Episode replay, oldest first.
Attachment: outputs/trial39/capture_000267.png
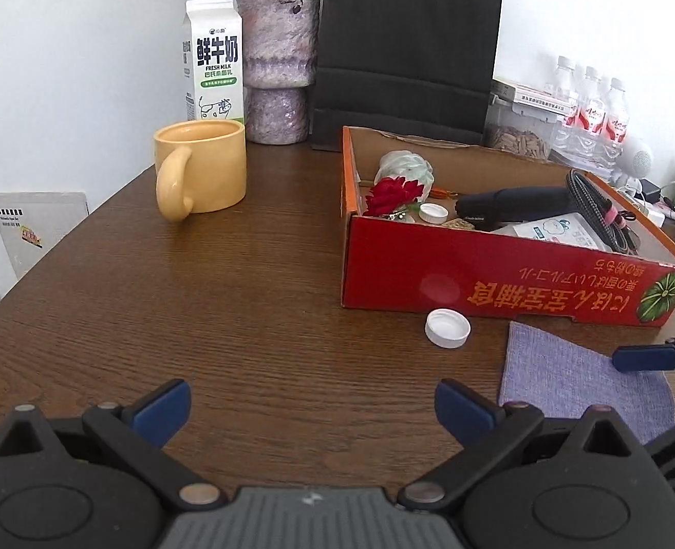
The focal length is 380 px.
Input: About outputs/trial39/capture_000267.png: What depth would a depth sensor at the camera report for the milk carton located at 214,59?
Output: Approx. 443 mm
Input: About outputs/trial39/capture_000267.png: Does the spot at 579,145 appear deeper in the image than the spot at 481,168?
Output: Yes
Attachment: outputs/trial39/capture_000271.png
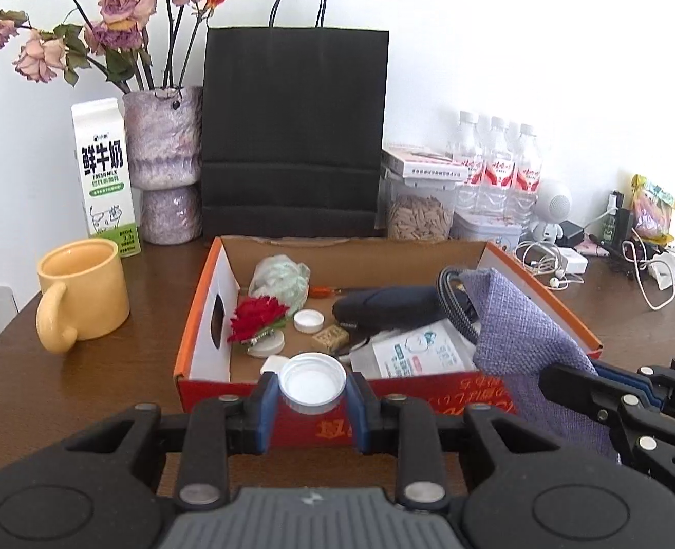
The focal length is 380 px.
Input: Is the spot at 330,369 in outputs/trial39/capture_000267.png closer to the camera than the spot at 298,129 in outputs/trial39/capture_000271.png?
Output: Yes
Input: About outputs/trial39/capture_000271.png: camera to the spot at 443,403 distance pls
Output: Approx. 246 mm
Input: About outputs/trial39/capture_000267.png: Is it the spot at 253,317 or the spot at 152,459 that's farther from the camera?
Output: The spot at 253,317
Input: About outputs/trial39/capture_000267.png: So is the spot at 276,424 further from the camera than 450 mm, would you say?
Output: No
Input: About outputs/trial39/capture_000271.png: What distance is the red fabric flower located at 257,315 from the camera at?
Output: Approx. 324 mm
